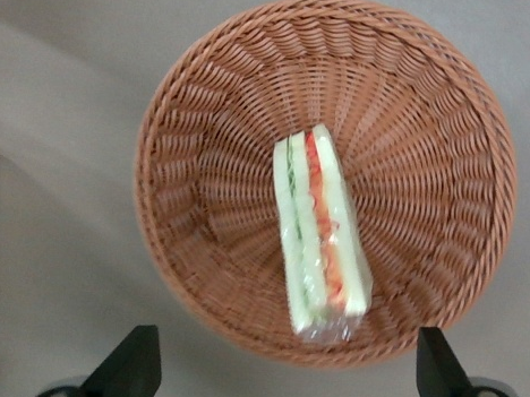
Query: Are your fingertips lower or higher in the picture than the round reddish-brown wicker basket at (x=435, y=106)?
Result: Lower.
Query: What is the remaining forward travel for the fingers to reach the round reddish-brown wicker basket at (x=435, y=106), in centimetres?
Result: About 20.2 cm.
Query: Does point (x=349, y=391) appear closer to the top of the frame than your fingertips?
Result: No.
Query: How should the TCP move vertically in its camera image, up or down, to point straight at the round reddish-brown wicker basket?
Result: Up.
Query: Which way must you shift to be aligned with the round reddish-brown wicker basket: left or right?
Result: Right.
